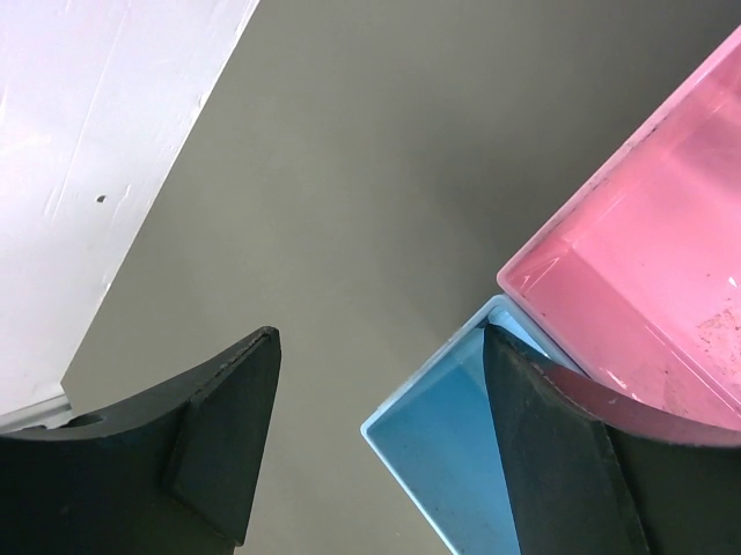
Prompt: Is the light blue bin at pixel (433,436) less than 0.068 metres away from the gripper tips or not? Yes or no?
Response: yes

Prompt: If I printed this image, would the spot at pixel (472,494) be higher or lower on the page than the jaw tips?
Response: lower

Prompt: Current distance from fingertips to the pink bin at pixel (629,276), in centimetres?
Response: roughly 9.4 centimetres

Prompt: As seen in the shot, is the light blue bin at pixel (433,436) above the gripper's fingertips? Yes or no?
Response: no

